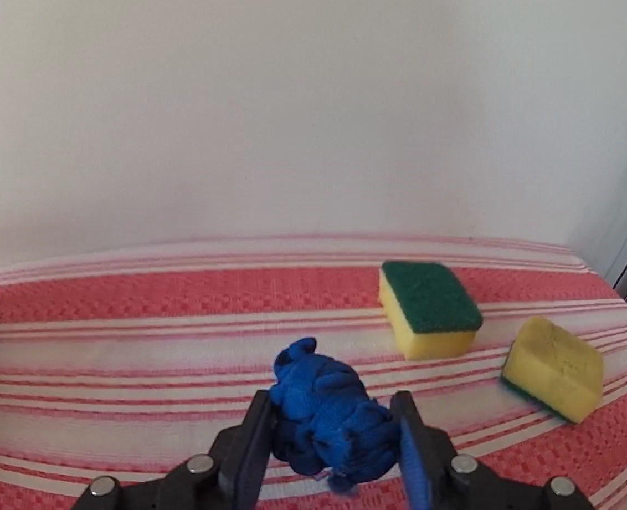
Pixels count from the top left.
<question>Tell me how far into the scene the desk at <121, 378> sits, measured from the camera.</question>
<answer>15.5 centimetres</answer>
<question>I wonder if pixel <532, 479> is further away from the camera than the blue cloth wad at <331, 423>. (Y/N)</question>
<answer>Y</answer>
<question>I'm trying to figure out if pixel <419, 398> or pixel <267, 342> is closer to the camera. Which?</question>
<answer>pixel <419, 398></answer>
